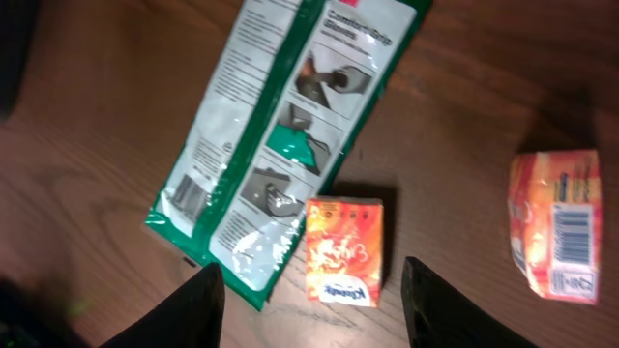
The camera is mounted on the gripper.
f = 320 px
The orange snack packet at 344,220 measures 5.1 cm across.
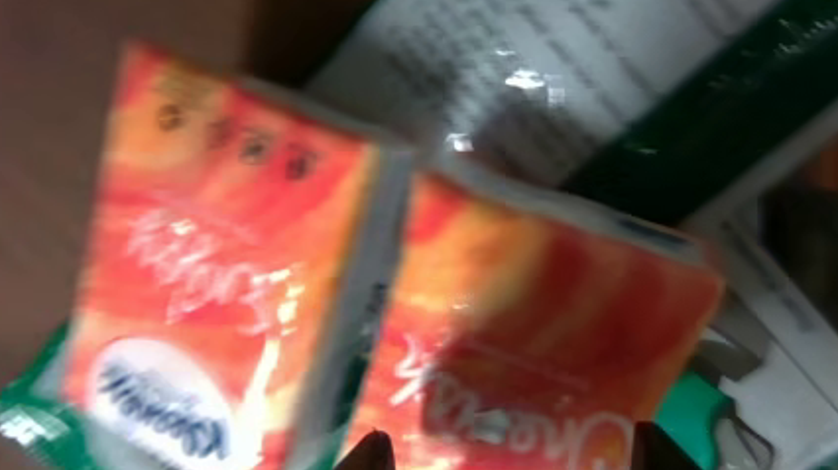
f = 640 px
The orange packet at 244,201 measures 5.3 cm across.
